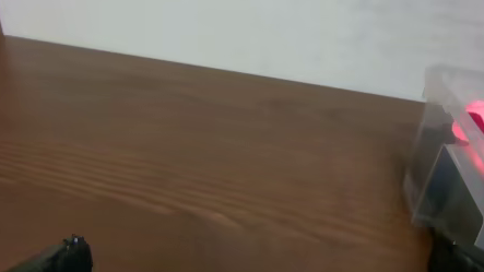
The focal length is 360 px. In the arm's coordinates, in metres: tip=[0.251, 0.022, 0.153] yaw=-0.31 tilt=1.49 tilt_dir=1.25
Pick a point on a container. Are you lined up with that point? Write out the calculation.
Container: pixel (482, 187)
Going straight down, the gripper lands: below the image
Error right in the image ≈ 0.146 m
Error up in the image ≈ 0.100 m
Image right, in the arm's axes = (cos(yaw), sin(yaw)) = (cos(-0.31), sin(-0.31)) = (0.952, -0.305)
Image up, in the arm's axes = (-sin(yaw), cos(yaw)) = (0.305, 0.952)
Move = error right × image right + error up × image up = 0.146 × (0.952, -0.305) + 0.100 × (0.305, 0.952) = (0.169, 0.051) m
New position = tip + move = (0.251, 0.022) + (0.169, 0.051) = (0.420, 0.073) m
Length of the move = √(0.169² + 0.051²) = 0.177 m
Lined up (within 0.02 m)? 0.177 ≥ 0.02, so no
